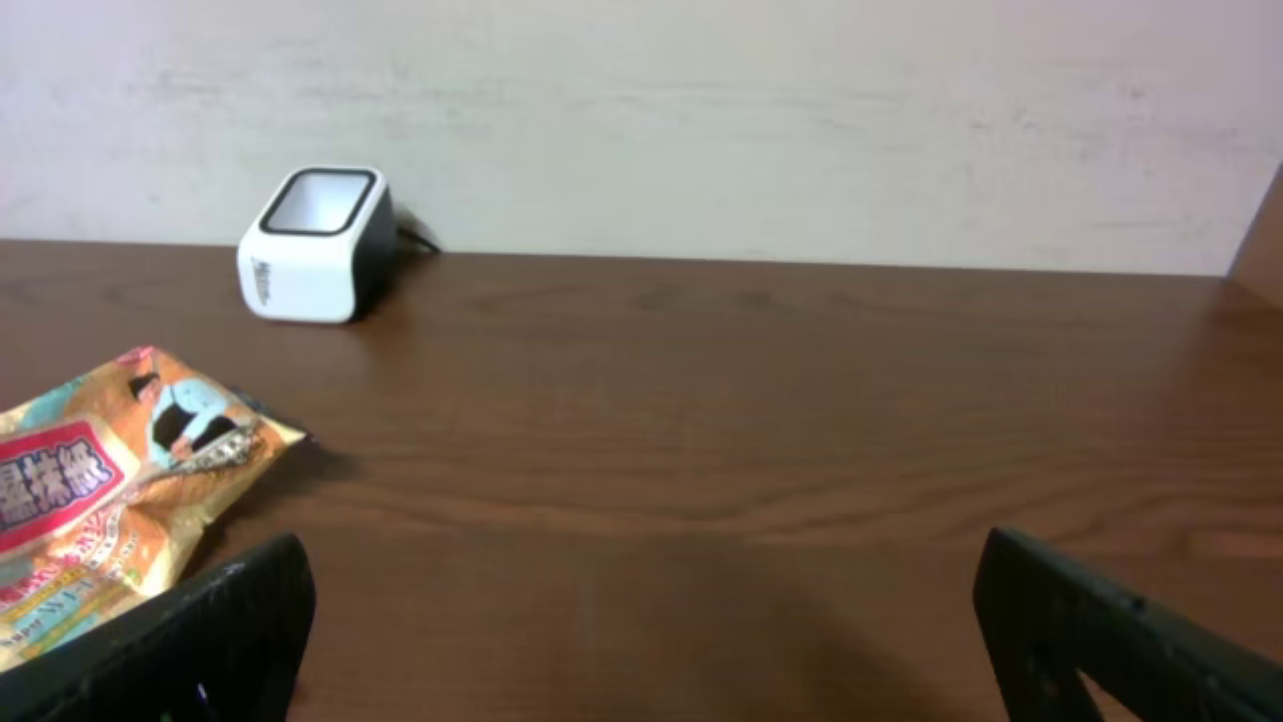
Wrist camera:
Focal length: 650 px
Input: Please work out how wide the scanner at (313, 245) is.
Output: Roughly 4.9 in.
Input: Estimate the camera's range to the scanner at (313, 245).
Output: I'd say 18.2 in.
